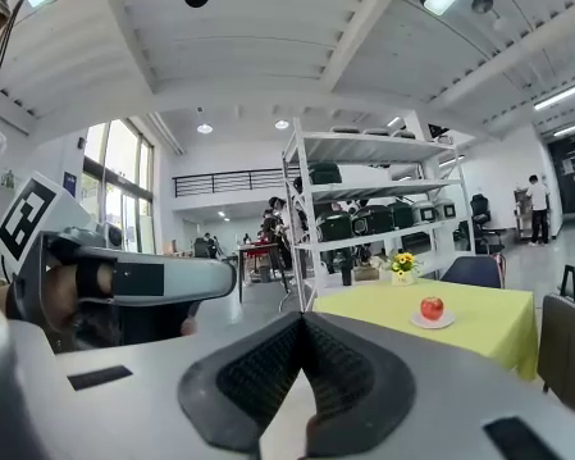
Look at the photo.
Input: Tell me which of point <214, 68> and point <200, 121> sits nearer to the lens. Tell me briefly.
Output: Going with point <214, 68>.
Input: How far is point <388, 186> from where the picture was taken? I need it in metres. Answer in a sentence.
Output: It's 1.50 m away.
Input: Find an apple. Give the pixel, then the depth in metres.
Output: <432, 308>, 0.52 m
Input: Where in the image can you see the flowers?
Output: <402, 267>
